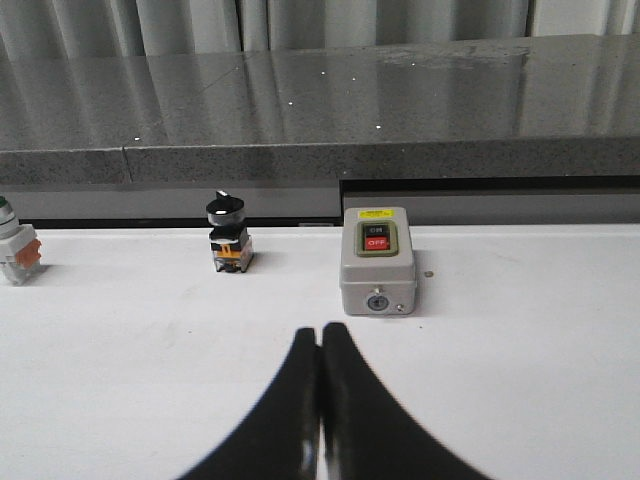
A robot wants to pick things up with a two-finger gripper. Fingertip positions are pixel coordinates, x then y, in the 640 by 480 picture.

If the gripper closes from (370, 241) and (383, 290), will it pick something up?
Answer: No

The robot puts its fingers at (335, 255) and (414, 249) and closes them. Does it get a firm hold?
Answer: Yes

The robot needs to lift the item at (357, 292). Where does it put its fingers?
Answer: [[330, 263], [423, 263]]

